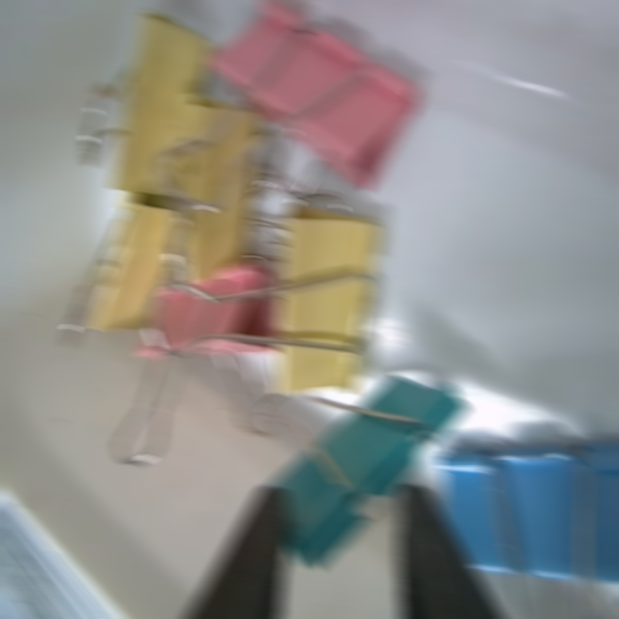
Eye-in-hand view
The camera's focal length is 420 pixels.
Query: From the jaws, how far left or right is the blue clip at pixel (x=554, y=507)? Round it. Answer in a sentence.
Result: The sideways correction needed to align the end effector with the blue clip at pixel (x=554, y=507) is 5 centimetres right.
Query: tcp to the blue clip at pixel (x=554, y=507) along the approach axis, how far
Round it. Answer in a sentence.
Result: The fingertips would come level with the blue clip at pixel (x=554, y=507) after a forward move of 1 centimetre.
